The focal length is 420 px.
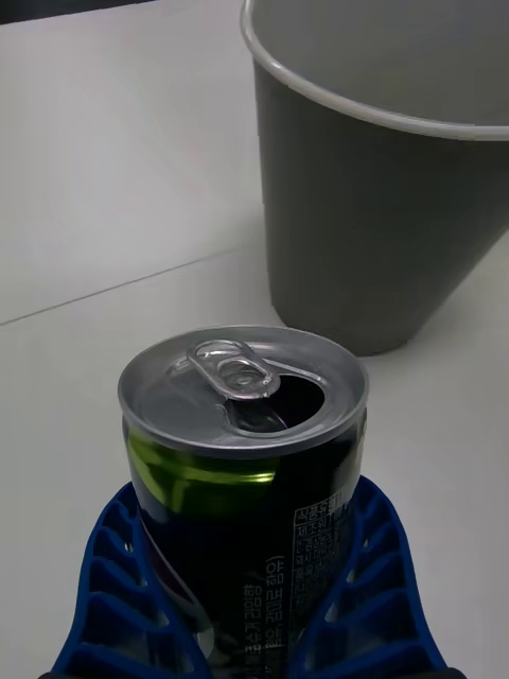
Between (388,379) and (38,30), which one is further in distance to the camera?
(38,30)

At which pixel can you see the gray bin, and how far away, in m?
(391, 213), 0.219 m

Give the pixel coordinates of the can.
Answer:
(244, 446)

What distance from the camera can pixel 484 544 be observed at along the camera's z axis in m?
0.292

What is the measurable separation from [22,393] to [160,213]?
23.5 cm

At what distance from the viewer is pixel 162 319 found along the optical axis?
38.9cm

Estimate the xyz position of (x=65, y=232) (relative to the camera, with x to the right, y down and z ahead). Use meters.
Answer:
(-0.201, -0.116, 0.444)

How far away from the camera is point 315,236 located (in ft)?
0.871

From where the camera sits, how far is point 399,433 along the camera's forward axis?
0.334 meters

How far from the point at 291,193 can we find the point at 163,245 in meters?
0.216

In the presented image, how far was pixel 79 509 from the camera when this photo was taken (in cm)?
30.1

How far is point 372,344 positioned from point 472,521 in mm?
150

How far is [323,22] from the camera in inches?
10.88

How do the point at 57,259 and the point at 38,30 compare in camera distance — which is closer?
the point at 57,259

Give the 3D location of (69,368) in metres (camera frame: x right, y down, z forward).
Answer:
(-0.160, 0.023, 0.361)

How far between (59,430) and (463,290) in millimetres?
392

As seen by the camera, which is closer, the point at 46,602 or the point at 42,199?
the point at 46,602

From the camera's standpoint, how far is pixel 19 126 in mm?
539

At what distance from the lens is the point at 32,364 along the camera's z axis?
362mm
